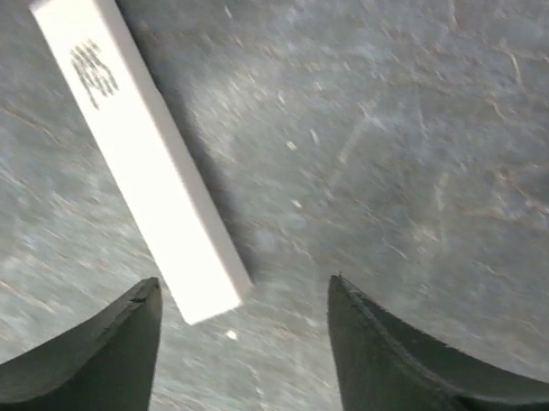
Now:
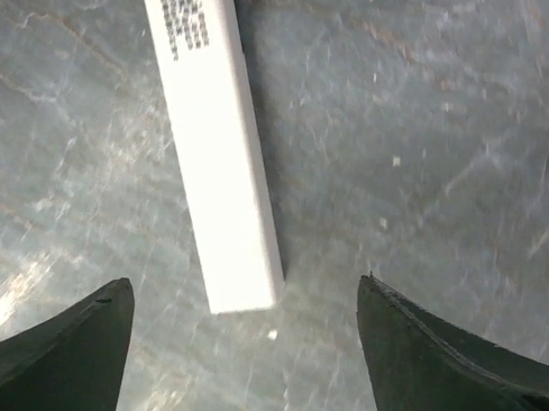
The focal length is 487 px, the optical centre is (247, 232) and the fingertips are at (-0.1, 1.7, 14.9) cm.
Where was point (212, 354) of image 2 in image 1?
[185, 367]
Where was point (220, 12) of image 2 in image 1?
[123, 60]
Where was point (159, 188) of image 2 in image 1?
[102, 222]
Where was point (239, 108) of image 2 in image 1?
[160, 133]
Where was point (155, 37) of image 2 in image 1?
[75, 94]
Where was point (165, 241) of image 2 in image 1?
[118, 270]
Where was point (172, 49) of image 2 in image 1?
[91, 100]
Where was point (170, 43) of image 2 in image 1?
[88, 95]
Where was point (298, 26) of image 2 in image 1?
[177, 54]
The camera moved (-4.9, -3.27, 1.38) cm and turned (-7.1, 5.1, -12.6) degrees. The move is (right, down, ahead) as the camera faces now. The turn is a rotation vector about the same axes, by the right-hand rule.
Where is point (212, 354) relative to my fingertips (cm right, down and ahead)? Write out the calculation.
Same point in image 1: (185, 367)
Lens distortion: small
Without the rotation = (185, 367) rotated by (7.1, -5.1, 12.6) degrees = (121, 285)
Disparity in x = 121 - 212 = -91 px
Pixels from centre = 121 - 247 = -126 px
Depth = (focal length * move right - pixels from centre * move ahead) / disparity = (487 * (-4.9) - (-126) * 1.38) / (-91) = (-2386.3 - (-173.88)) / (-91) = -2212.42 / (-91) = 24.3 cm
Right of the camera = (x - centre x) * depth / focal length = (212 - 247) * 24.3 / 487 = -1.7 cm
Down from the camera = (y - centre y) * depth / focal length = (354 - 232) * 24.3 / 487 = 6.1 cm
From the fingertips = (right, down, depth) - fingertips = (-1.7, 6.1, 24.3) - (-0.1, 1.7, 14.9) = (-1.6, 4.4, 9.4) cm
If I closed now, would that point be between the fingertips? no
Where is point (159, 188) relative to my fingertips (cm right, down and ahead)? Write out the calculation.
Same point in image 1: (102, 222)
Lens distortion: small
Without the rotation = (102, 222) rotated by (7.1, -5.1, 12.6) degrees = (64, 122)
Disparity in x = 64 - 159 = -95 px
Pixels from centre = 64 - 247 = -183 px
Depth = (focal length * move right - pixels from centre * move ahead) / disparity = (487 * (-4.9) - (-183) * 1.38) / (-95) = (-2386.3 - (-252.54)) / (-95) = -2133.76 / (-95) = 22.5 cm
Right of the camera = (x - centre x) * depth / focal length = (159 - 247) * 22.5 / 487 = -4.1 cm
Down from the camera = (y - centre y) * depth / focal length = (188 - 232) * 22.5 / 487 = -2.0 cm
From the fingertips = (right, down, depth) - fingertips = (-4.1, -2.0, 22.5) - (-0.1, 1.7, 14.9) = (-4.0, -3.7, 7.6) cm
If I closed now, would that point be between the fingertips? no
